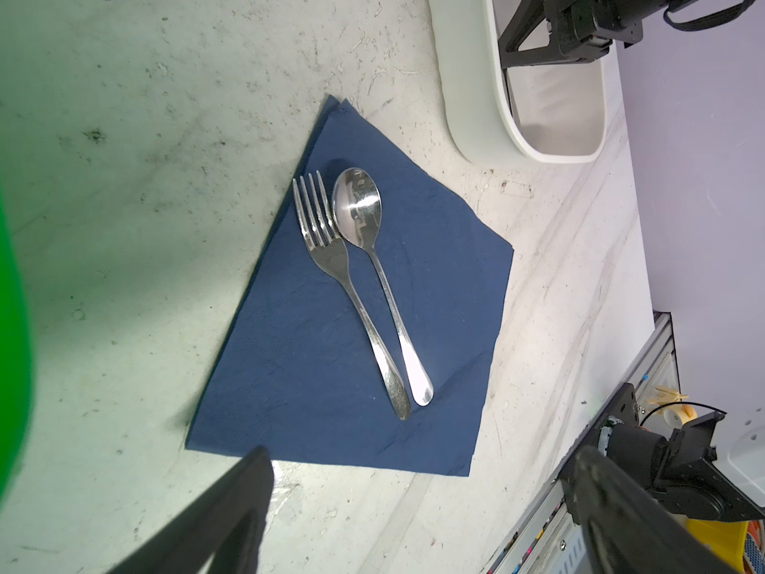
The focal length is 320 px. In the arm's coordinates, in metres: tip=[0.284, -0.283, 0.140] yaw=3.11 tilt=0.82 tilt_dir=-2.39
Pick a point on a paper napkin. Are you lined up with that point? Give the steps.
Paper napkin: pixel (300, 357)
Going straight down, the gripper lands at: (300, 390)
Gap right in the picture ≈ -0.001 m
Gap up in the picture ≈ 0.018 m
Picture right, in the arm's axes = (cos(yaw), sin(yaw)) = (cos(3.11), sin(3.11)) = (-1.000, 0.032)
Picture up, in the arm's axes = (-sin(yaw), cos(yaw)) = (-0.032, -1.000)
Move = gap right × picture right + gap up × picture up = -0.001 × (-1.000, 0.032) + 0.018 × (-0.032, -1.000) = (0.000, -0.018) m
Goal = tip + move = (0.284, -0.283) + (0.000, -0.018) = (0.284, -0.301) m
Length of the move = √(0.000² + (-0.018)²) = 0.018 m
Lined up (within 0.02 m)? 0.018 < 0.02, so yes
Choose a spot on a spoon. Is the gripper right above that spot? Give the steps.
Spoon: pixel (385, 292)
Going straight down, the gripper lands at: (300, 390)
Gap right in the picture ≈ 0.055 m
Gap up in the picture ≈ 0.055 m
Picture right, in the arm's axes = (cos(yaw), sin(yaw)) = (cos(3.11), sin(3.11)) = (-1.000, 0.032)
Picture up, in the arm's axes = (-sin(yaw), cos(yaw)) = (-0.032, -1.000)
Move = gap right × picture right + gap up × picture up = 0.055 × (-1.000, 0.032) + 0.055 × (-0.032, -1.000) = (-0.057, -0.053) m
Goal = tip + move = (0.284, -0.283) + (-0.057, -0.053) = (0.227, -0.336) m
Length of the move = √((-0.057)² + (-0.053)²) = 0.078 m
Lined up (within 0.02 m)? 0.078 ≥ 0.02, so no
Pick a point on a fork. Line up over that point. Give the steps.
Fork: pixel (351, 294)
Going straight down, the gripper lands at: (300, 390)
Gap right in the picture ≈ 0.029 m
Gap up in the picture ≈ 0.053 m
Picture right, in the arm's axes = (cos(yaw), sin(yaw)) = (cos(3.11), sin(3.11)) = (-1.000, 0.032)
Picture up, in the arm's axes = (-sin(yaw), cos(yaw)) = (-0.032, -1.000)
Move = gap right × picture right + gap up × picture up = 0.029 × (-1.000, 0.032) + 0.053 × (-0.032, -1.000) = (-0.031, -0.052) m
Goal = tip + move = (0.284, -0.283) + (-0.031, -0.052) = (0.253, -0.335) m
Length of the move = √((-0.031)² + (-0.052)²) = 0.061 m
Lined up before moving (within 0.02 m)? 0.061 ≥ 0.02, so no
